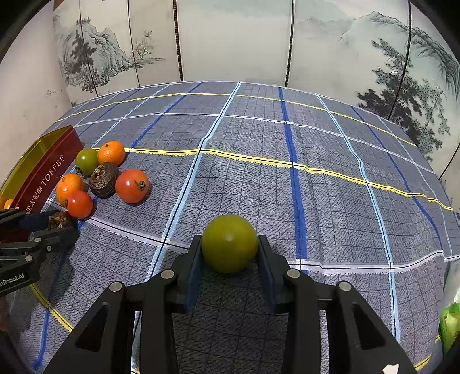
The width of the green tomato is 3.3 centimeters.
